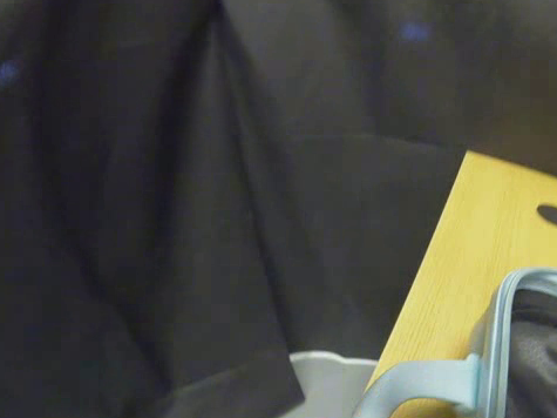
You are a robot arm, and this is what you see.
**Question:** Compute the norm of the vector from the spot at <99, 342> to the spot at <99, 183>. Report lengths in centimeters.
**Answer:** 26.6 cm

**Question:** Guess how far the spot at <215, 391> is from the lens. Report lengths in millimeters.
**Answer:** 692 mm

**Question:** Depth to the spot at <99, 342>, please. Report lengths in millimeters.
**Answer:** 489 mm

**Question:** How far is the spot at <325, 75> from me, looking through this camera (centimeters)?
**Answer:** 50.6 cm

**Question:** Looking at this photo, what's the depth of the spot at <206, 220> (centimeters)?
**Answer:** 54.5 cm

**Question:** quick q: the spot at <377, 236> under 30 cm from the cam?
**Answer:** No

